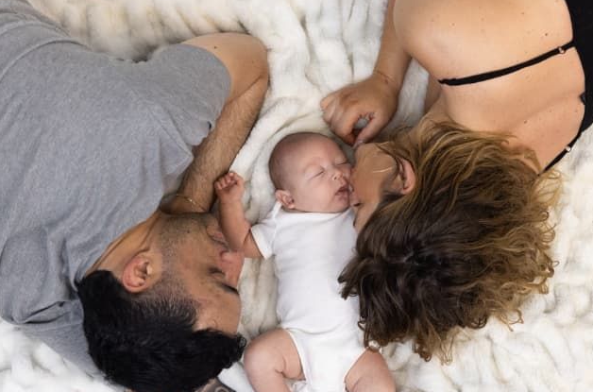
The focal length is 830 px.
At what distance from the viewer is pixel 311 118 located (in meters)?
1.71

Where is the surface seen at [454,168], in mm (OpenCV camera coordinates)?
(268, -46, 1400)

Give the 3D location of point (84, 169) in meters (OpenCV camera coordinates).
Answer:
(-0.34, -0.04, 1.39)

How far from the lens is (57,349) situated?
160cm

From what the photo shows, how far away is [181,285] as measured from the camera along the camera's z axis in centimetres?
143

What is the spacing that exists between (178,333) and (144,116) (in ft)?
1.19

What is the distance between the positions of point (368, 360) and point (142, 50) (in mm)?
783

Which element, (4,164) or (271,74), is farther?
(271,74)

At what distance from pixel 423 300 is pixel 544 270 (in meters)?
0.30

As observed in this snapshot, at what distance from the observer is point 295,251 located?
5.35 feet

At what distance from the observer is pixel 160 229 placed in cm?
151

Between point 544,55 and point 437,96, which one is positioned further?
point 437,96

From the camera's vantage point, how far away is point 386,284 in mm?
1427

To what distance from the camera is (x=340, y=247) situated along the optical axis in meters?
1.61

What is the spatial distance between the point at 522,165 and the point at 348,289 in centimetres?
38

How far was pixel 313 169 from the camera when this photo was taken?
1608 mm

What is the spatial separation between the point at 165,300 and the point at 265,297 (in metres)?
0.34

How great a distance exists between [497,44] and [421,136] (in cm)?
24

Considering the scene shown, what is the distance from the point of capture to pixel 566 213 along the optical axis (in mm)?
1637

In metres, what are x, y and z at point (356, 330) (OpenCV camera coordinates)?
(0.12, 0.26, 1.61)
